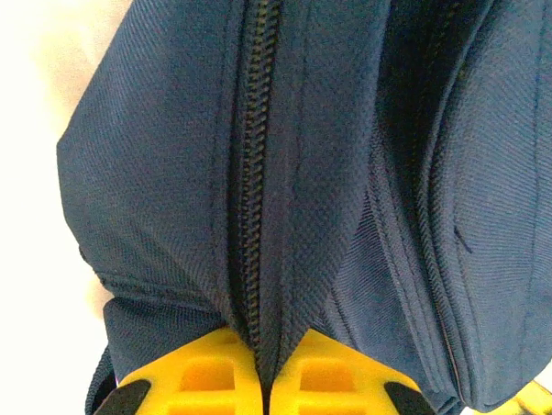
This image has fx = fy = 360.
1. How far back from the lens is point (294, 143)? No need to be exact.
around 7 centimetres
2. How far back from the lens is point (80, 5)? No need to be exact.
around 13 centimetres
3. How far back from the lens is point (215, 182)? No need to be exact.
around 7 centimetres
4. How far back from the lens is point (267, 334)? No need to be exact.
around 7 centimetres
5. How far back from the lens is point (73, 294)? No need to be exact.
around 16 centimetres
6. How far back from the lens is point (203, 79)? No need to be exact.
around 7 centimetres
